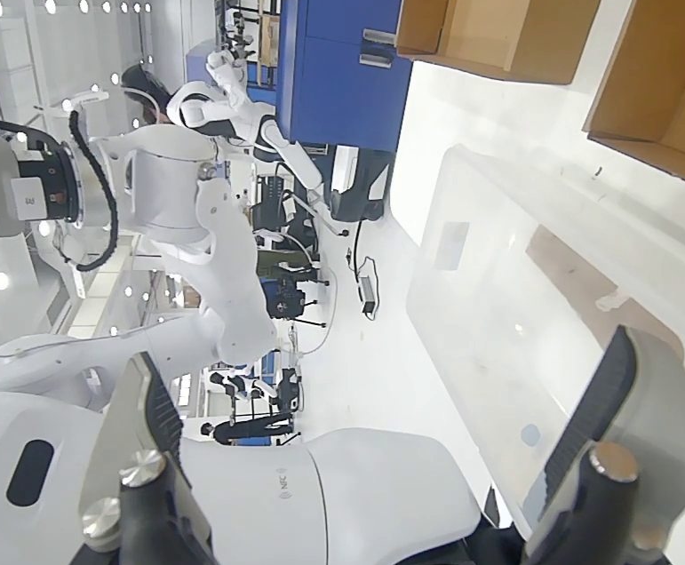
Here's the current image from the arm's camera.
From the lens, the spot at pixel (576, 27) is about 367 mm away.
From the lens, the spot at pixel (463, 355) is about 435 mm away.
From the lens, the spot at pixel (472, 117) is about 542 mm away.
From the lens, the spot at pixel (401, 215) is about 731 mm away.
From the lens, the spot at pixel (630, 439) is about 73 mm away.
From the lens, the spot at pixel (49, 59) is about 4979 mm away.
